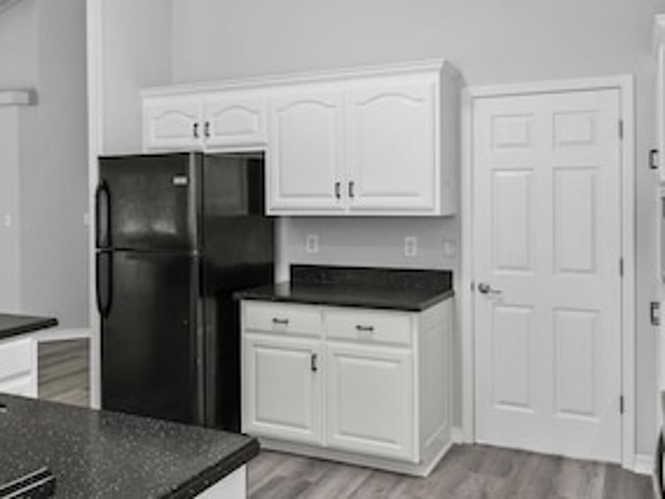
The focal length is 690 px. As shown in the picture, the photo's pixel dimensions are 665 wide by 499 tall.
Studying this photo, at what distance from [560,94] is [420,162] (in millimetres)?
834

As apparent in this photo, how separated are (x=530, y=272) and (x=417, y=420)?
98cm

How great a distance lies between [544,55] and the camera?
11.7 feet

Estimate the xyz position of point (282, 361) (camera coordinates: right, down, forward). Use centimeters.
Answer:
(-26, 58, 377)

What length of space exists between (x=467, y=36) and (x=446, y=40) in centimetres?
12

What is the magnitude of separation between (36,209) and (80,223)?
0.45m

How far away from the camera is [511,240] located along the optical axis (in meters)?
3.71

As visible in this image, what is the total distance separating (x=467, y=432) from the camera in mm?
3925

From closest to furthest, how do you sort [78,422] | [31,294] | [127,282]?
1. [78,422]
2. [127,282]
3. [31,294]

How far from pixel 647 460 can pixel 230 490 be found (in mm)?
2781

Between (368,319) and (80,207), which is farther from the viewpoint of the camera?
(80,207)

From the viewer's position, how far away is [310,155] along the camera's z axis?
381cm

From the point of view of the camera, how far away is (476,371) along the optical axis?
389 cm

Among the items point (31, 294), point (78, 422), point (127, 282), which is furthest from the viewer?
point (31, 294)

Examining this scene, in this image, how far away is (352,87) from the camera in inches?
144

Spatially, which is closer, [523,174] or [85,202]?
[523,174]

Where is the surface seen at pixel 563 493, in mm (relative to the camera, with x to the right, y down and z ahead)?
(1087, 1125, 3296)

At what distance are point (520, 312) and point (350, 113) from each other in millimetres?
1419

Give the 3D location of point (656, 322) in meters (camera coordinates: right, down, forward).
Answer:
(1.62, 0.35, 3.40)

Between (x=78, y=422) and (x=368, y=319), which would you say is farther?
(x=368, y=319)

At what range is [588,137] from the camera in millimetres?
3481

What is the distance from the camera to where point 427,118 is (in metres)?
3.48

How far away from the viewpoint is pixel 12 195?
6514mm
